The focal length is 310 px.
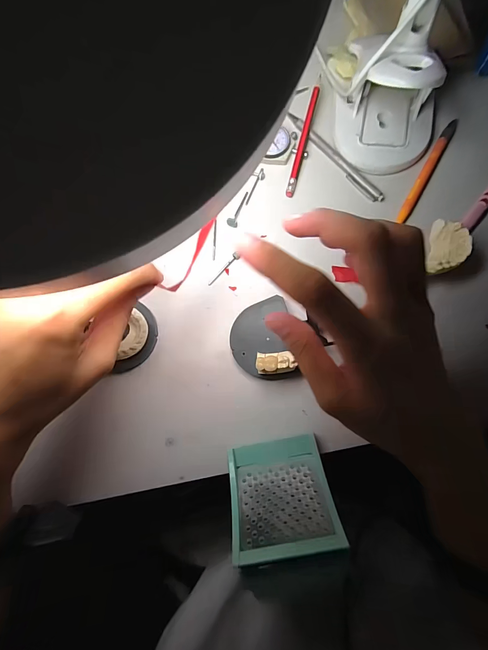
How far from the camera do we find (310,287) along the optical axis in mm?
149

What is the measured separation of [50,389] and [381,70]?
34.0cm

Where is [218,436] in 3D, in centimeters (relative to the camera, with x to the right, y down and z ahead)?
(-2.3, 10.2, 28.4)

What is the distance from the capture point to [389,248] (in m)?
0.16

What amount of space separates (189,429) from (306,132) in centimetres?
31.6

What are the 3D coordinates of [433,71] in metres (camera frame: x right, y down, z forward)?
(0.149, -0.200, 0.244)

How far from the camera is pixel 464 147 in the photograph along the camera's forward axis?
31.3 centimetres

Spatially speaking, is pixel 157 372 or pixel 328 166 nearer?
pixel 157 372

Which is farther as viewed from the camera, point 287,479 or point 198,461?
point 198,461

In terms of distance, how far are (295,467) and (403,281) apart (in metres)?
0.17

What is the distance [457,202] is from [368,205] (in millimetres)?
81

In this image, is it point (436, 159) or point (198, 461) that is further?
point (436, 159)

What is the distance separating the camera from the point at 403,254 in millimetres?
162

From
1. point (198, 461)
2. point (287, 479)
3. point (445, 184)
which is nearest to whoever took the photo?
point (287, 479)

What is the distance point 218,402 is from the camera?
0.946ft

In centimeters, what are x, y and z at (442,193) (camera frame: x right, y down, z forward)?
(19.4, -12.9, 30.3)

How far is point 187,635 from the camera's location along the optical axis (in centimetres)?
25.4

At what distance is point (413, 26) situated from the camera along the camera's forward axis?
0.24 metres

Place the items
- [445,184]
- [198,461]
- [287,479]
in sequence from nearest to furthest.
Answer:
1. [287,479]
2. [198,461]
3. [445,184]

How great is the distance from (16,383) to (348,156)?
1.095 ft

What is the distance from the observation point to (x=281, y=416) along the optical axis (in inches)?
11.34

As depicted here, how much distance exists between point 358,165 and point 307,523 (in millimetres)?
320

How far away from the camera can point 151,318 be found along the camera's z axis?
0.977 ft
